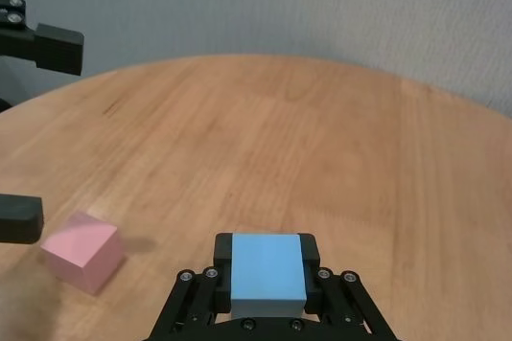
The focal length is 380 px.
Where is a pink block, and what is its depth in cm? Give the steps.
Pixel: (82, 252)
Edges: (60, 278), (108, 223)
Apparent size = sqrt((108 - 60)**2 + (278 - 223)**2) = 73 px
True size ~ 4.3 cm
Distance = focal length * true size / apparent size = 380 * 4.3 / 73 = 22.4 cm
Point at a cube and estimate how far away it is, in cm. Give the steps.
Pixel: (268, 283)
Edges: (231, 275), (303, 275)
Apparent size = 303 - 231 = 72 px
True size ~ 2.7 cm
Distance = focal length * true size / apparent size = 380 * 2.7 / 72 = 14.2 cm
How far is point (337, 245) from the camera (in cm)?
25.4
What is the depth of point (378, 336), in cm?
10.8
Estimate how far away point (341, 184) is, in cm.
29.9
